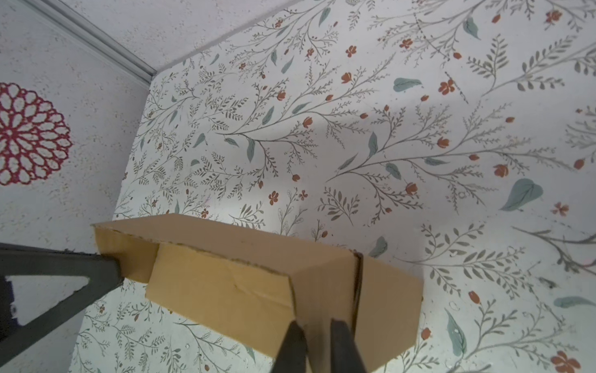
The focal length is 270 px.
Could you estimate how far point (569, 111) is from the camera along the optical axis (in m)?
0.216

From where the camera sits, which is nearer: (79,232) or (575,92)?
(575,92)

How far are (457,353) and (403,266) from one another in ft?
0.242

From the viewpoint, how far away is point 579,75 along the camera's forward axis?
219 mm

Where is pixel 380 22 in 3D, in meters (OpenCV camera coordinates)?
(0.112, -0.204, 0.355)

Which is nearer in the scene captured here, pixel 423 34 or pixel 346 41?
pixel 423 34

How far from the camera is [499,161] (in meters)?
0.234

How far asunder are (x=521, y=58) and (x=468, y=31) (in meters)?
0.065

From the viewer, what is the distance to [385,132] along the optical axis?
305mm

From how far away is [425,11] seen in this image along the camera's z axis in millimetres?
323

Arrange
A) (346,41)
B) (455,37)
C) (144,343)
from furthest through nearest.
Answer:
(144,343), (346,41), (455,37)

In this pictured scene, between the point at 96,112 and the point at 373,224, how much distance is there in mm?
653

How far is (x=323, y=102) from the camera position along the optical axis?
1.206 ft

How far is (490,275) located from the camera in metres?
0.214

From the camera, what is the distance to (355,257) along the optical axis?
0.401 feet

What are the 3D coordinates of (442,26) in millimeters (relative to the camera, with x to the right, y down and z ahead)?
(171, -174, 304)

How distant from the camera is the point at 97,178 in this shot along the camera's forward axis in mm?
619

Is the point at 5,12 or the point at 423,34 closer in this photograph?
the point at 423,34

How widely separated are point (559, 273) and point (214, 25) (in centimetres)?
65.0

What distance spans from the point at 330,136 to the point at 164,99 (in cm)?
43.3

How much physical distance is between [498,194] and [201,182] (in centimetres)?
40.1

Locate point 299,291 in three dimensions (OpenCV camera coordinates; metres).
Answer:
(0.001, 0.032, 0.090)

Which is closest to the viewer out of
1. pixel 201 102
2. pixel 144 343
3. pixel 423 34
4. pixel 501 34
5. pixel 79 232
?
pixel 501 34
